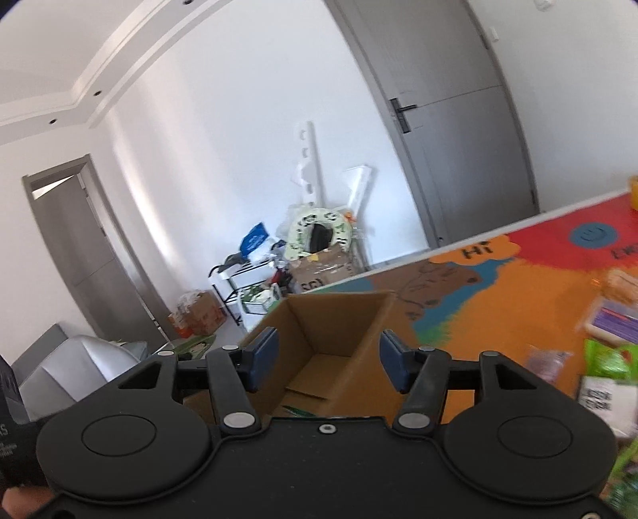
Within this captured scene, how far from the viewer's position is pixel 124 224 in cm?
226.9

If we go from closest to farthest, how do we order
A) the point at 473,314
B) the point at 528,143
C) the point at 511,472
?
the point at 511,472 < the point at 473,314 < the point at 528,143

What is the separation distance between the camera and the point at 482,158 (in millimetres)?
1630

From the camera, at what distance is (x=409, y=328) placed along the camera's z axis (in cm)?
28.8

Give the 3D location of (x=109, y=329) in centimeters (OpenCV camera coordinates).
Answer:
(-196.9, 59.2, 213.6)

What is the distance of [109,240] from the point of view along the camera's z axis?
2.233m

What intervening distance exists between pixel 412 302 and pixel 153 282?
2666 millimetres

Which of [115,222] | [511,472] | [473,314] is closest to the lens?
[511,472]

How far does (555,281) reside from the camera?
0.314 meters

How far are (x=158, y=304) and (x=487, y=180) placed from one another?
9.561 ft

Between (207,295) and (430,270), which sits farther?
(207,295)

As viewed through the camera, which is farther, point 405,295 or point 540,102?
point 540,102

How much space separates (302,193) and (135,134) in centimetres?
159.7

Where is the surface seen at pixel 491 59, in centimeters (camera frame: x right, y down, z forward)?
(102.2, -126.9, 132.3)

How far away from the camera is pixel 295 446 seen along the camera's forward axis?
0.050 meters

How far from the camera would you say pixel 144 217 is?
232.4cm

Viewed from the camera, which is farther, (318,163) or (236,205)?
(236,205)

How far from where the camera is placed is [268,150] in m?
1.876

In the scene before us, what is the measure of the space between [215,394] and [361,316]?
26.3 centimetres

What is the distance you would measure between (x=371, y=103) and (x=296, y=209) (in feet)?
2.645

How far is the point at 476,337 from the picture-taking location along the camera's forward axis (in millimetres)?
311

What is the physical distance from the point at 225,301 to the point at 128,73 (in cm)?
215.3

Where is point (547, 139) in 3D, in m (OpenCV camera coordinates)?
(1.187, -0.671, 1.182)
